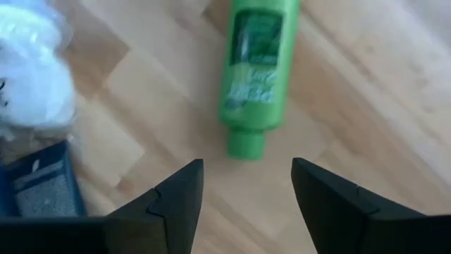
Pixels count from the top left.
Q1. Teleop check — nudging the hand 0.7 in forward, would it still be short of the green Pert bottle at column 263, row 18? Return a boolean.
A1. True

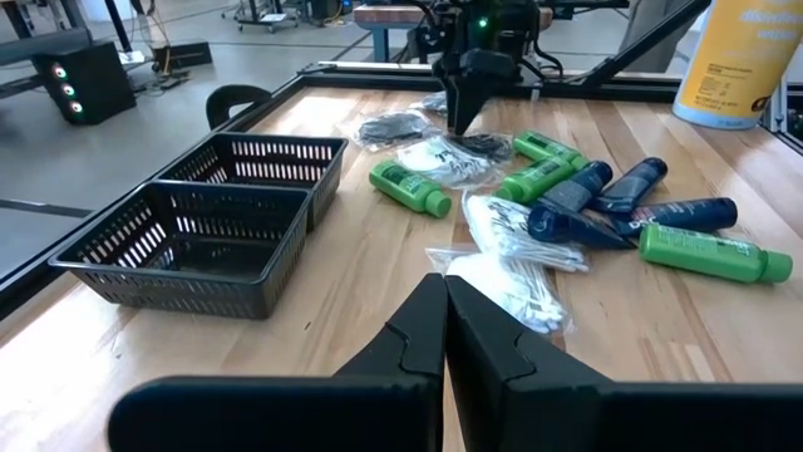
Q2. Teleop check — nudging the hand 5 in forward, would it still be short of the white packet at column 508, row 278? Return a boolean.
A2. True

